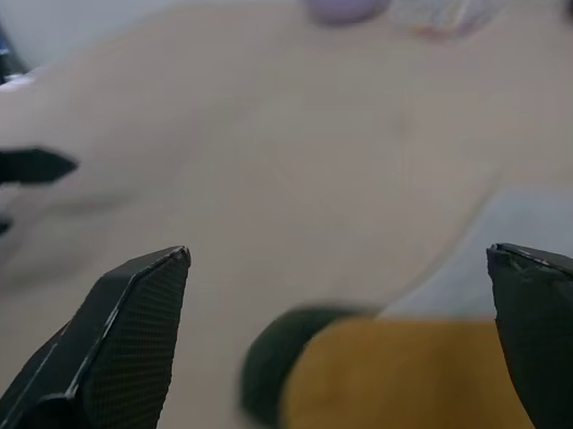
What's nearer the camera in this picture, the spot at pixel (522, 248) or the spot at pixel (80, 314)? Return JSON.
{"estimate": "spot at pixel (80, 314)"}

What's the z-distance of the spot at pixel (530, 299) from the camera in m? Return JSON.
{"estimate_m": 0.079}

what is distance of the spot at pixel (549, 422) to the camera
Give it in m. Return JSON.
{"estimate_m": 0.072}

Give an estimate of the distance between the spot at pixel (522, 248) and the spot at pixel (147, 265). Give it in m. Return JSON.
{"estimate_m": 0.078}

What's the depth to the spot at pixel (167, 312) in m? Return JSON.
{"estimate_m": 0.088}

The spot at pixel (147, 265) is how far from the camera in m? Return JSON.
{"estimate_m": 0.082}

At what distance from the camera does the spot at pixel (530, 250) appear in m? Return JSON.
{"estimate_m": 0.089}

